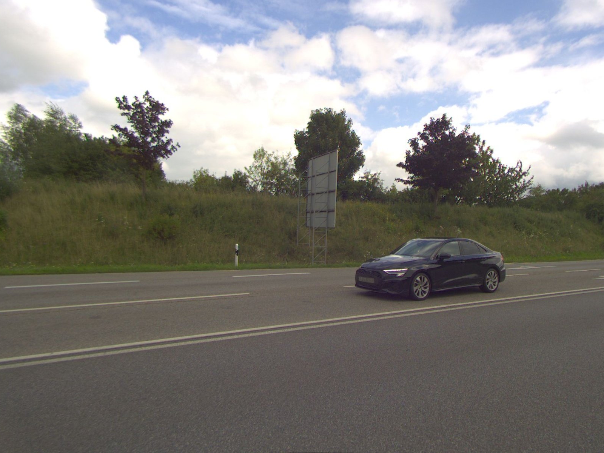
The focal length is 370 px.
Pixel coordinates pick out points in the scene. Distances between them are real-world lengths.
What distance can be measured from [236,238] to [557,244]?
86.6 feet

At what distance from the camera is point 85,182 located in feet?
77.7

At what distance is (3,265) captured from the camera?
1364 cm

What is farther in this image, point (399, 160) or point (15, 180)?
point (399, 160)

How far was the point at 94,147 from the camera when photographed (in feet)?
95.9

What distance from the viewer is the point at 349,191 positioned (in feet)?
106

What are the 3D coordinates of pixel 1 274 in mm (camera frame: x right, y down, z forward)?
(-9598, 1472, 12318)

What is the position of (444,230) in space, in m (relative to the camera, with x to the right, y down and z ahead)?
(10.65, 0.27, 27.22)

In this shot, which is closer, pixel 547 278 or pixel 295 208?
pixel 547 278

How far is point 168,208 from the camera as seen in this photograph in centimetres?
2147

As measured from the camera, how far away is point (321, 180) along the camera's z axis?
67.5 ft

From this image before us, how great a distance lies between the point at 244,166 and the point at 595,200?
125 ft

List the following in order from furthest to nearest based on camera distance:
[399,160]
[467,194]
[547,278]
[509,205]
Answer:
[467,194], [509,205], [399,160], [547,278]

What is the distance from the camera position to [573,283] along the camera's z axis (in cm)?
1074

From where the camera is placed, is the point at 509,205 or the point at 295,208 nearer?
the point at 295,208

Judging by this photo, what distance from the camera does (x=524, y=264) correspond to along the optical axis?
17.5 meters

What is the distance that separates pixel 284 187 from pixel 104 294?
23411 mm

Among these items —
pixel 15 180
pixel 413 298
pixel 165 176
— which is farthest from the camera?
pixel 165 176

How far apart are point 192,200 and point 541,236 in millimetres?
27346

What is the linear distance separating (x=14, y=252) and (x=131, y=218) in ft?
16.7

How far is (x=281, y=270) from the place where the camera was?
44.8 feet

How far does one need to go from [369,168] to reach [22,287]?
29.1 metres

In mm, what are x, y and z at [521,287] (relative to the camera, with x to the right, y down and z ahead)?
(6018, 1608, 9898)
